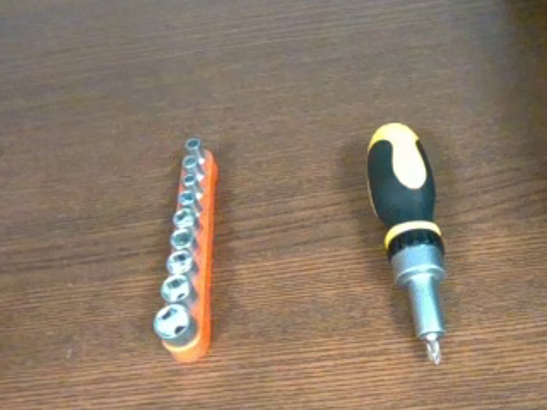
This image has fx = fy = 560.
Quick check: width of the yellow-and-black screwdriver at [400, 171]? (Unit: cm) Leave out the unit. 2.2
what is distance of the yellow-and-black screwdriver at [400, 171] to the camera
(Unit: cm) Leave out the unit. 24.8
